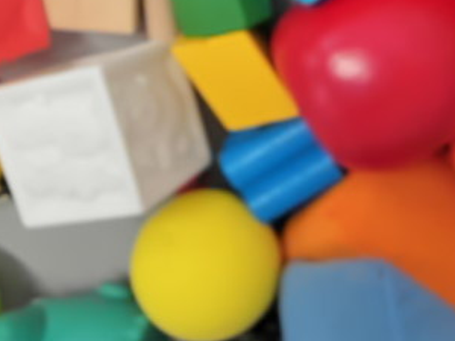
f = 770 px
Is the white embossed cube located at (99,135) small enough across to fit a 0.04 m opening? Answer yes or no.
no
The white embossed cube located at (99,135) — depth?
271 mm
